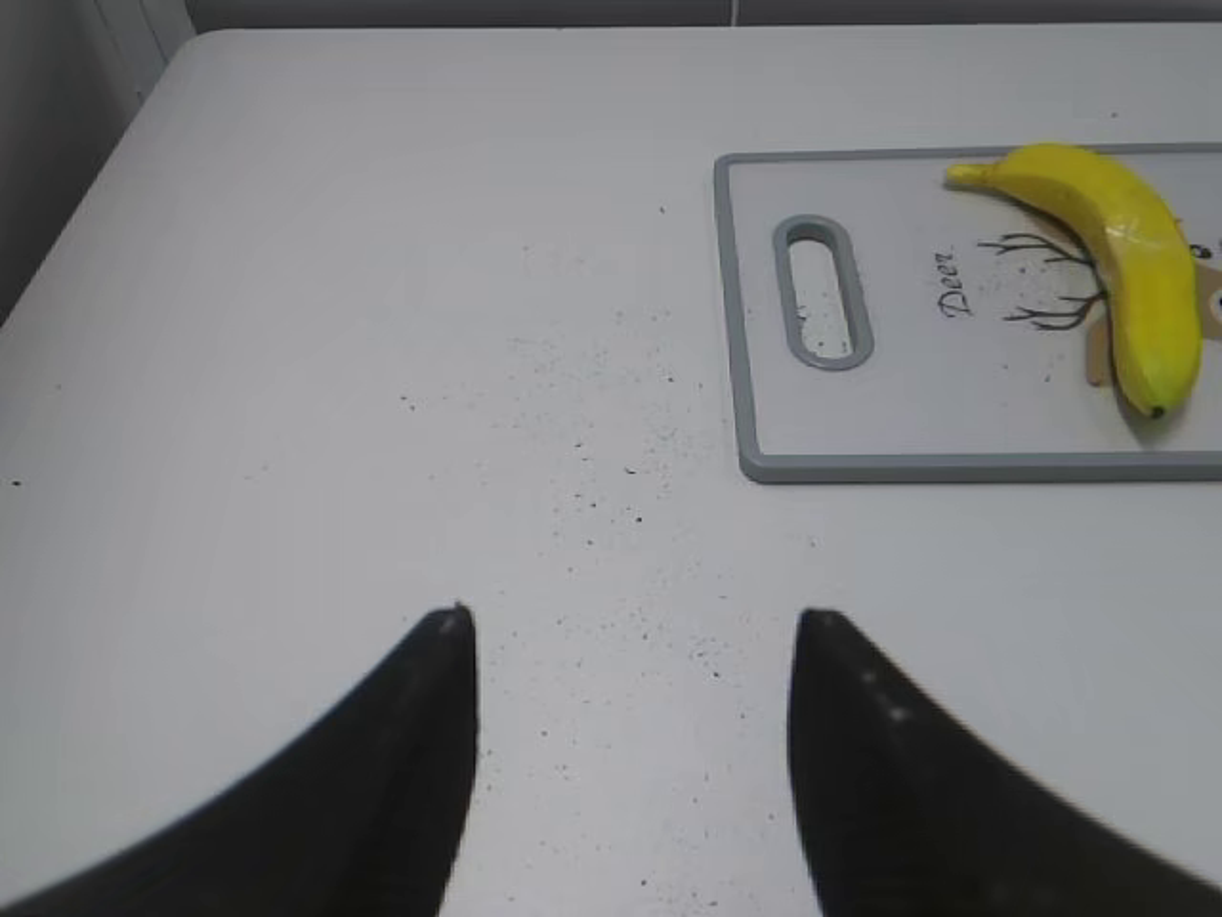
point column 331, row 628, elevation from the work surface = 0cm.
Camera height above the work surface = 33cm.
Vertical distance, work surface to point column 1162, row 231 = 4cm.
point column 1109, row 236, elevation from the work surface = 3cm.
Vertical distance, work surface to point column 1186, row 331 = 3cm.
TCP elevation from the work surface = 22cm.
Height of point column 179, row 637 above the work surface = 0cm.
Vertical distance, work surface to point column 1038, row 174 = 3cm.
